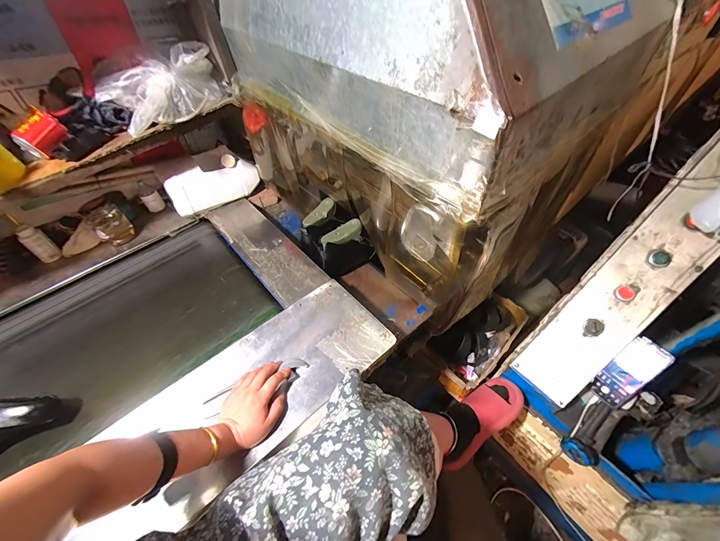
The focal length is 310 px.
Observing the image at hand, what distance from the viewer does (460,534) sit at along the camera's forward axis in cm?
87.8

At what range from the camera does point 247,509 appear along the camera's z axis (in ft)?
1.17

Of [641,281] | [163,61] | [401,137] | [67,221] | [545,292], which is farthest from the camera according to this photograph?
[545,292]

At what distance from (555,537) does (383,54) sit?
1405mm

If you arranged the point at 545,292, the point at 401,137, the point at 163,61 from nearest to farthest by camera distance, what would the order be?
the point at 401,137 < the point at 163,61 < the point at 545,292

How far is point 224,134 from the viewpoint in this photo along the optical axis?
1.04 m

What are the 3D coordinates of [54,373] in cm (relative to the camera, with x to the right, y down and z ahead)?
(-66.3, 22.3, 66.2)

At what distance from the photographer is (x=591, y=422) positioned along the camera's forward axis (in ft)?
2.18

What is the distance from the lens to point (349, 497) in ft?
1.14

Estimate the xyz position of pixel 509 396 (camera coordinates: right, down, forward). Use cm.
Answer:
(35.1, 29.5, 71.5)

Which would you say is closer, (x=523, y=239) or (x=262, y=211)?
(x=523, y=239)

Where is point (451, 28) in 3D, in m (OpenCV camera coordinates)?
(0.105, -0.279, 0.351)

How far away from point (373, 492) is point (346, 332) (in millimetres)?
324

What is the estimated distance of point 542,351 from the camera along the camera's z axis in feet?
2.26

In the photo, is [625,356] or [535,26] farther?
[625,356]

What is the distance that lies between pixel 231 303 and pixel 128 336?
0.24 metres

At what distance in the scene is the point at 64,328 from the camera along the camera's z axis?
0.73 meters

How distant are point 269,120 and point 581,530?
138.1 centimetres

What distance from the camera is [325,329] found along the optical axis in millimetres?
656

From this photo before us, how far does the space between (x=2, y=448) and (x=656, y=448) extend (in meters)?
1.26

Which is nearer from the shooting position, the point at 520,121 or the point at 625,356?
the point at 520,121

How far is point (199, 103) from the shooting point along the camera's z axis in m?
0.74

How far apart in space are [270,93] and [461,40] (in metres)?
0.52
